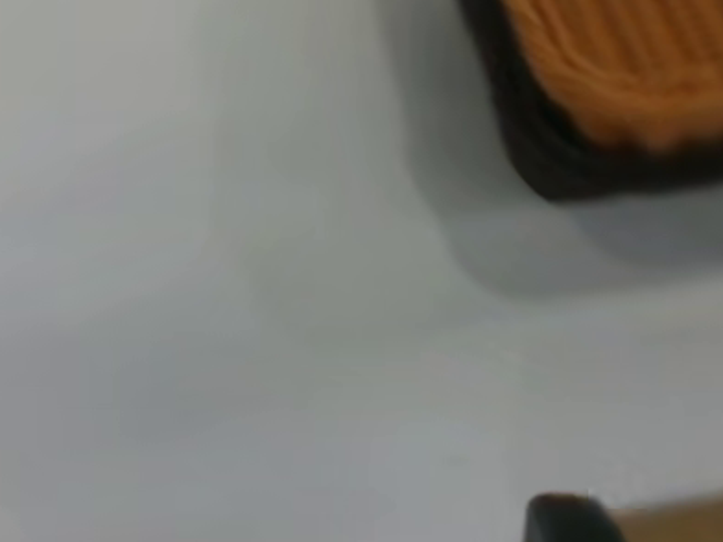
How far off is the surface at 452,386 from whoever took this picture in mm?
494
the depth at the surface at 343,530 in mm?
465
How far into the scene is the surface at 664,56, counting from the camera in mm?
511
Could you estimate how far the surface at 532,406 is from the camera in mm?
493
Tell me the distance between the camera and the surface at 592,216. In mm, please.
533
